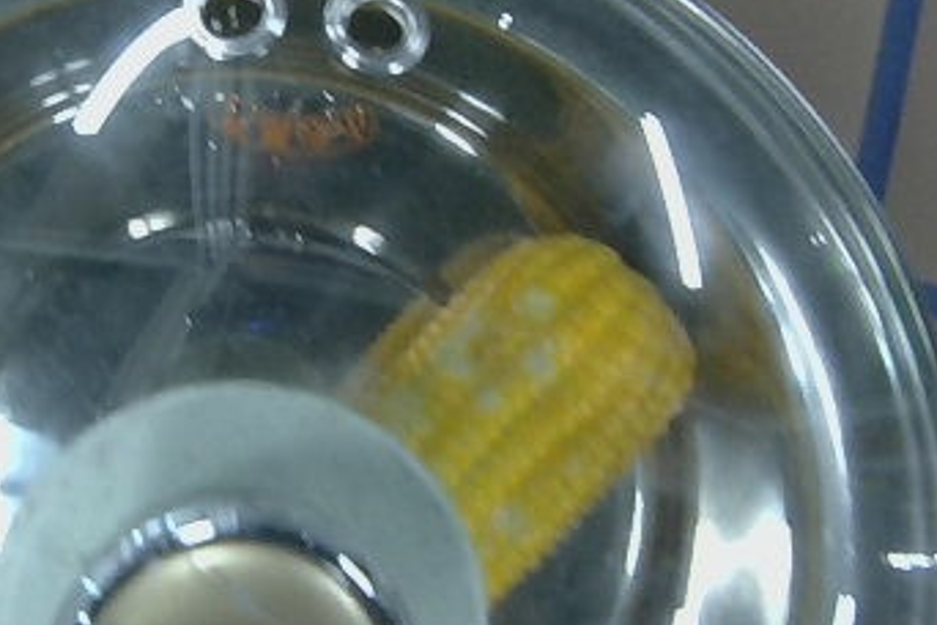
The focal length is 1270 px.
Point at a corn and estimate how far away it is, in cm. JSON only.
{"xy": [532, 385], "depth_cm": 24.9}
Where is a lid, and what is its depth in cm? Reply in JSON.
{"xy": [267, 223], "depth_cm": 30.4}
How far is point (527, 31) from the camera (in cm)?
22.7
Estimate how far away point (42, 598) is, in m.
0.164
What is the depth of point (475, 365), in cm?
25.2
